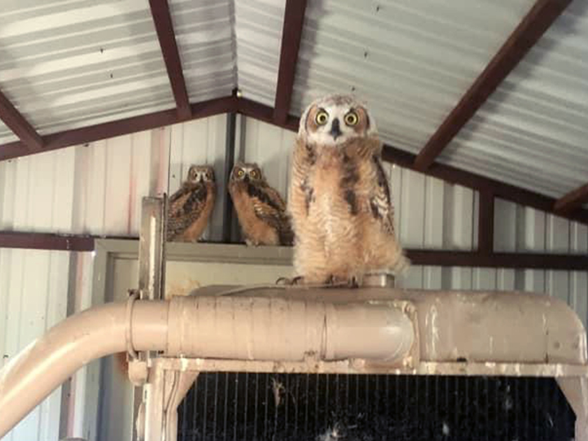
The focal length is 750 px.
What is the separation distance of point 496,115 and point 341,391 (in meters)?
2.00

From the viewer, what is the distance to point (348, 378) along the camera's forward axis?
1.51 metres

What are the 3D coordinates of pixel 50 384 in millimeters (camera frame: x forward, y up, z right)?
(1352, -295, -440)

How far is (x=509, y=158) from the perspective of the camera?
3.70 meters

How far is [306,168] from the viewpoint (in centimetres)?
211

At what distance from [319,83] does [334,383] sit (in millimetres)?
2231

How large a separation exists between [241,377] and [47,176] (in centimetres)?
299

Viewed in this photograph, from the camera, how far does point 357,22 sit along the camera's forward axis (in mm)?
2738

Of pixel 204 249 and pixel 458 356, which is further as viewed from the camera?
pixel 204 249

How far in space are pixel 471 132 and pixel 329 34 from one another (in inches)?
37.1

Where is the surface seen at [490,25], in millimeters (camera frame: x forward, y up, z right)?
(2432, 630, 633)

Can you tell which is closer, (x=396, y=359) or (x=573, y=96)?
(x=396, y=359)

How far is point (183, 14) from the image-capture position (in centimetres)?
298

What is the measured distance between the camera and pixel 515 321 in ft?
4.99

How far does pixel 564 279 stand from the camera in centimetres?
416

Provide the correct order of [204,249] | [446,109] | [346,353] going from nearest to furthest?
[346,353] → [446,109] → [204,249]

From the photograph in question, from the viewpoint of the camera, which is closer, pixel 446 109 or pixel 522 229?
pixel 446 109

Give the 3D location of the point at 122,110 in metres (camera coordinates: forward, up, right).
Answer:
(3.97, 0.58, -0.90)

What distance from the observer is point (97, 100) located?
146 inches

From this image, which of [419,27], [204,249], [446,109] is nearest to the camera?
[419,27]

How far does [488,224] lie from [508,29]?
1847 mm

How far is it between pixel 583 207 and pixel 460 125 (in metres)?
1.18

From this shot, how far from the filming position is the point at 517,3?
225 centimetres
